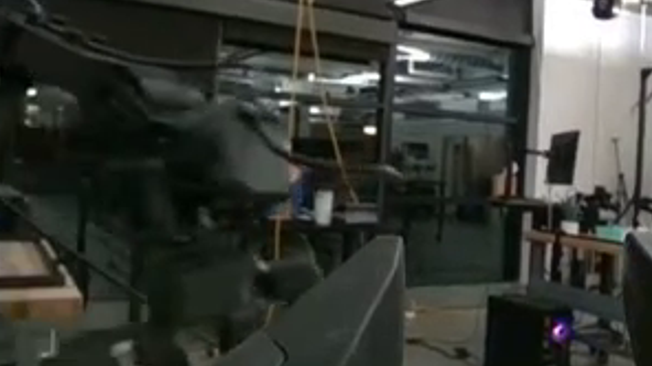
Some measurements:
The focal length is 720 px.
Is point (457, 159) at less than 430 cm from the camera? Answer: no
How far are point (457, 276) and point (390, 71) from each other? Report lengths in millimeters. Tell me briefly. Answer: The estimated distance from point (390, 71) to point (457, 276) is 1651 mm.
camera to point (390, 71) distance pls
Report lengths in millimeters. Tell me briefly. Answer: From where the picture was taken, point (390, 71) is about 5226 mm away.
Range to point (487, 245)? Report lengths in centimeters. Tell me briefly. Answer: Point (487, 245) sits 556.3 cm from the camera.
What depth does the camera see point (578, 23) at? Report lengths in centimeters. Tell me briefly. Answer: The depth of point (578, 23) is 515.1 cm.
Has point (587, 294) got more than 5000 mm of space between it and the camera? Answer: no
